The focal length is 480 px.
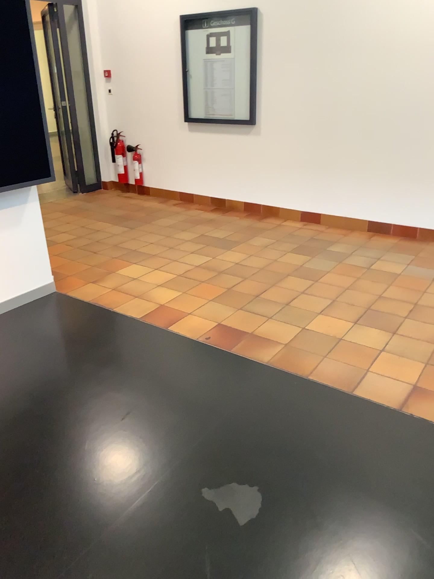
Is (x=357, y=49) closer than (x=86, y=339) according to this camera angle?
No

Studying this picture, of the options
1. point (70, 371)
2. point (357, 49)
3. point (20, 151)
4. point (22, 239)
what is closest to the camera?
point (70, 371)

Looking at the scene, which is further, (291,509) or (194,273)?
(194,273)

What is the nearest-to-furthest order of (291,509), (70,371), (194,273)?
(291,509), (70,371), (194,273)

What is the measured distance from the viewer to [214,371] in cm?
266

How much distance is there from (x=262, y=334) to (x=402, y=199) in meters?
2.53

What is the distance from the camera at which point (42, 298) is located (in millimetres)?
3516

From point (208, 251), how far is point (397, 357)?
2153 millimetres

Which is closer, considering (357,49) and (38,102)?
(38,102)

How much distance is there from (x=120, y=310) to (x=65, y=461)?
4.74ft

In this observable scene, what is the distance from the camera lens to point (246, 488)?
1893 millimetres

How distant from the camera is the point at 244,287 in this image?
3693 mm

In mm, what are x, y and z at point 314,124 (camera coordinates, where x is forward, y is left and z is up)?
(4902, -1003, 1622)

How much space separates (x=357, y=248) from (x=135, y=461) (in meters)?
3.13

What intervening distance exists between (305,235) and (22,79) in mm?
2953

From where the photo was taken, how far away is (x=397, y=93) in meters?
4.35

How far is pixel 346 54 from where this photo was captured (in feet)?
14.8

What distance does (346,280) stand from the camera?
12.4ft

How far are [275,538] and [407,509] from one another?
1.69 ft

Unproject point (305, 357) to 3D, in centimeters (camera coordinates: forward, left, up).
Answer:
(278, -52, -43)

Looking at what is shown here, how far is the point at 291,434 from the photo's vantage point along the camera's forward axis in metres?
2.18

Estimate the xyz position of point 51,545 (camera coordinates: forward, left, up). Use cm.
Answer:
(168, 57, -92)

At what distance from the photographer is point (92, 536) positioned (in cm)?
171
